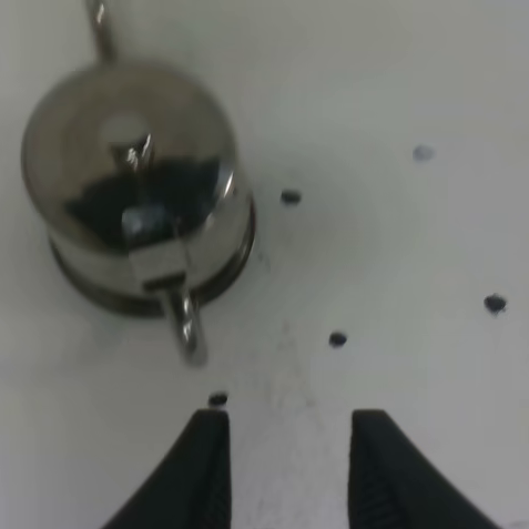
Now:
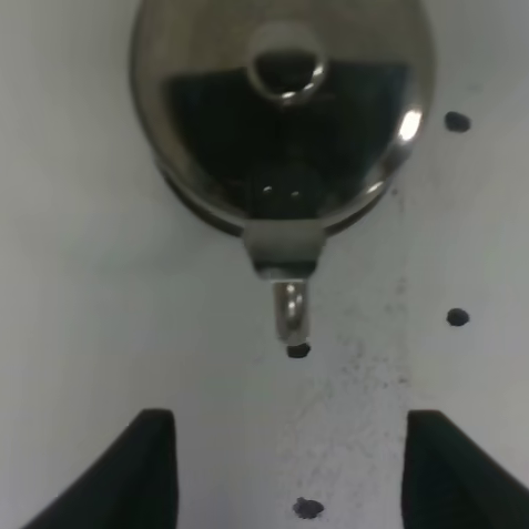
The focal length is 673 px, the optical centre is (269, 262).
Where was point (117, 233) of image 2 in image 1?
[47, 346]
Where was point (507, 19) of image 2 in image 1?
[303, 122]
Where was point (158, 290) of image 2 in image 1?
[90, 383]
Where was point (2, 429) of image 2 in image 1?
out of view
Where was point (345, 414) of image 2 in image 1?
[271, 445]
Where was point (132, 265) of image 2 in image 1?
[65, 369]
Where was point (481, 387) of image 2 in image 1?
[373, 390]
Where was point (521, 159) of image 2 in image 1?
[344, 211]
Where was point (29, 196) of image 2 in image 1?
out of view
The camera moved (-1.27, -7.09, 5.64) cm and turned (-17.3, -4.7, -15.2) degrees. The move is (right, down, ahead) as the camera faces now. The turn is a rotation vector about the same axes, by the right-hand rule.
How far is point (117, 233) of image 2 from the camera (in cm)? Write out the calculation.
Same point in image 1: (47, 346)
Lens distortion: small
With the camera's turn undone = (47, 346) rotated by (17.3, 4.7, 15.2) degrees = (116, 90)
Disparity in y = 90 - 233 = -143 px
Pixels from centre = 90 - 262 = -172 px
Depth = (focal length * move down - pixels from centre * move ahead) / disparity = (673 * (-7.09) - (-172) * 5.64) / (-143) = (-4771.57 - (-970.08)) / (-143) = -3801.49 / (-143) = 26.6 cm
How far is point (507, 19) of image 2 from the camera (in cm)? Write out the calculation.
Same point in image 1: (303, 122)
Lens distortion: small
With the camera's turn undone = (303, 122) rotated by (17.3, 4.7, 15.2) degrees = (435, -88)
Disparity in y = -88 - 19 = -107 px
Pixels from centre = -88 - 262 = -350 px
Depth = (focal length * move down - pixels from centre * move ahead) / disparity = (673 * (-7.09) - (-350) * 5.64) / (-107) = (-4771.57 - (-1974)) / (-107) = -2797.57 / (-107) = 26.1 cm
